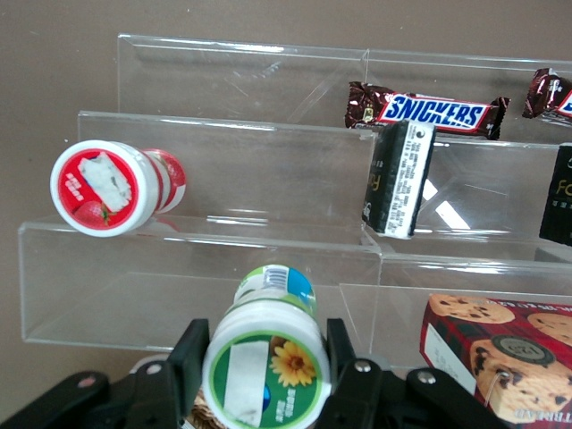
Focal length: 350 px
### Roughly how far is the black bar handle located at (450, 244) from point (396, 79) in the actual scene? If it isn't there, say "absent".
absent

